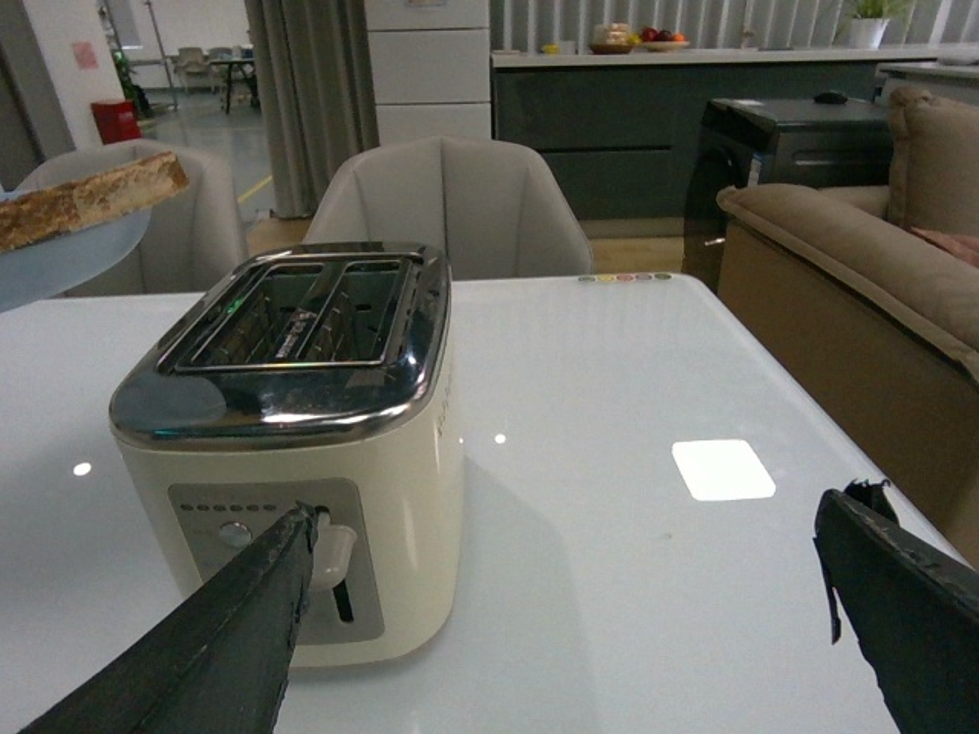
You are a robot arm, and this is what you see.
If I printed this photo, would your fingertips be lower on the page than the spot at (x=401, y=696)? no
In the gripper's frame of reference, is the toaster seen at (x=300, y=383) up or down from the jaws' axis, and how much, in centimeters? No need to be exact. 7 down
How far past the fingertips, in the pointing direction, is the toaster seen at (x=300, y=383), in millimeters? 161
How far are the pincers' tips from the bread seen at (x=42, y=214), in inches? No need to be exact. 12
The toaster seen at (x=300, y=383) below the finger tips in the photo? no
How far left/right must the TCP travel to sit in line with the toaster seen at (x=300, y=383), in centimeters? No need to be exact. 10 to the left
